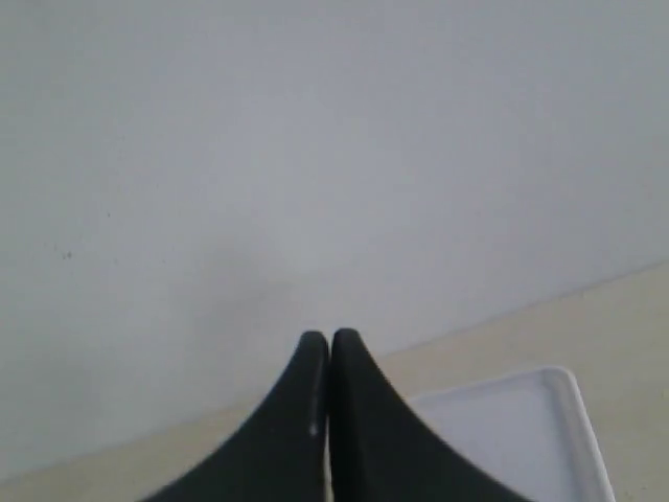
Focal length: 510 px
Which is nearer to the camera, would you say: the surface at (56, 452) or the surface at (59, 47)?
Measured from the camera, the closer of the surface at (56, 452) and the surface at (59, 47) is the surface at (59, 47).

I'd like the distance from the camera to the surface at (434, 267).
The camera sees the surface at (434, 267) at a depth of 677 mm.

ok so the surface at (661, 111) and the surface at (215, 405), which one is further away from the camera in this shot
Between the surface at (661, 111) and the surface at (215, 405), the one lying at greater depth is the surface at (215, 405).

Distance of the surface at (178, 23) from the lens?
Relative to the camera, the surface at (178, 23) sits at a depth of 616 mm.

